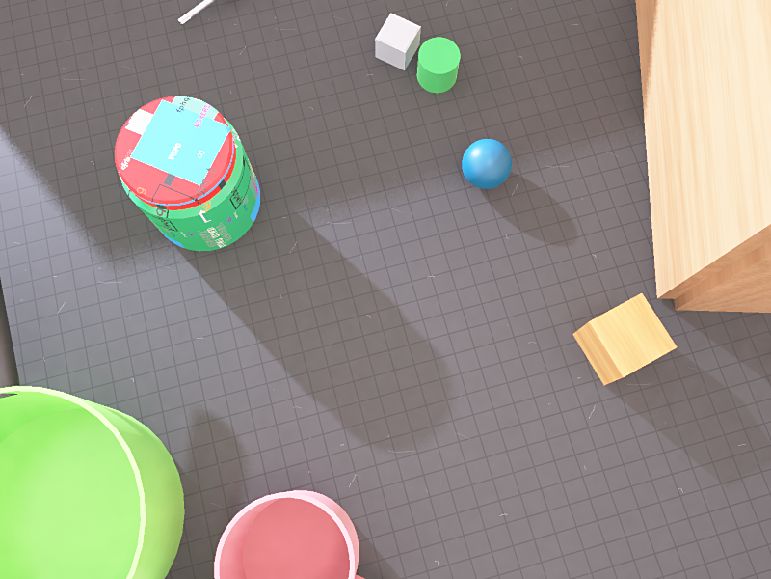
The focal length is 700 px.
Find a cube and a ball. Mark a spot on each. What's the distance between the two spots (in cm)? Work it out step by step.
Cube: at (397, 41), depth ≈ 58.7 cm
Ball: at (487, 163), depth ≈ 54.8 cm
Gap in the image plane ≈ 12.8 cm
Depth gap = 58.7 - 54.8 = 3.9 cm
Distance = sqrt(gap in the image plane^2 + depth gap^2) = sqrt(12.8^2 + 3.9^2) = 13.4 cm
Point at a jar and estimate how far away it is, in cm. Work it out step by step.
Position in the image: (188, 173)
Edge pixels: (135, 112), (245, 232)
Size in pixels = sqrt((245 - 135)^2 + (232 - 112)^2) = 163 px
Physical size ≈ 12.1 cm
Depth = focal length * physical size / size in pixels = 700 * 12.1 / 163 = 52.0 cm
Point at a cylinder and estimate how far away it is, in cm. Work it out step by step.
Position in the image: (438, 65)
Edge pixels: (436, 92), (440, 37)
Size in pixels = sqrt((440 - 436)^2 + (92 - 37)^2) = 55 px
Physical size ≈ 4.4 cm
Depth = focal length * physical size / size in pixels = 700 * 4.4 / 55 = 56.0 cm
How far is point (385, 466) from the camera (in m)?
0.526
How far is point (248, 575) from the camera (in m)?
0.502
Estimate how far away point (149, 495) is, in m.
0.440
